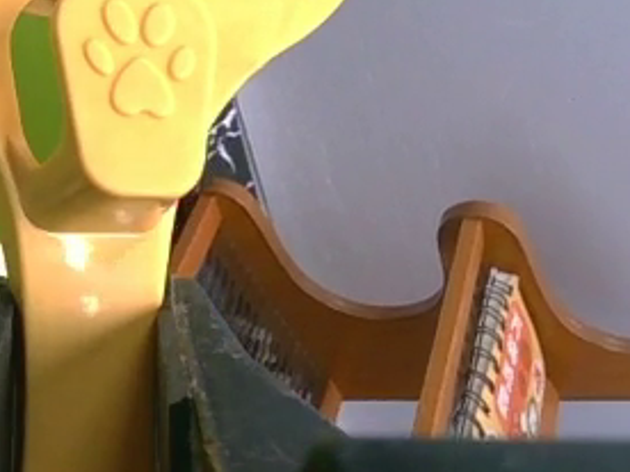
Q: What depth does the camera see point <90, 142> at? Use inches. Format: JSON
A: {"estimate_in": 4}
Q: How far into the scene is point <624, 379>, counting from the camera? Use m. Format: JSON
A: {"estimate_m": 0.57}
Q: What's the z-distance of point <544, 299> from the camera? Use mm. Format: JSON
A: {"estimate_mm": 542}
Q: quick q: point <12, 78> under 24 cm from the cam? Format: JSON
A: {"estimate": true}
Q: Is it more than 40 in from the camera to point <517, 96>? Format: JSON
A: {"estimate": false}
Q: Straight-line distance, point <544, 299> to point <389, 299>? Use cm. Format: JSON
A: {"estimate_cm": 13}
